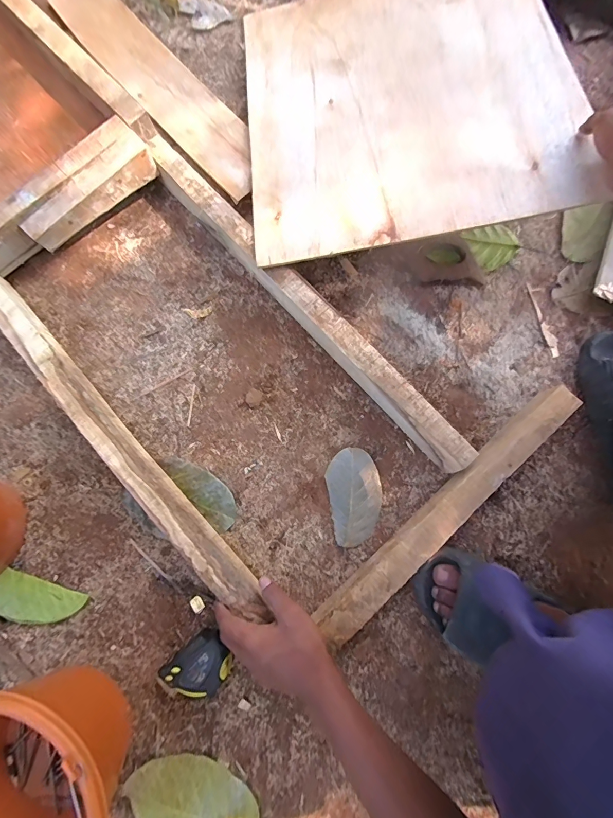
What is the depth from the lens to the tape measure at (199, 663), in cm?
48.4
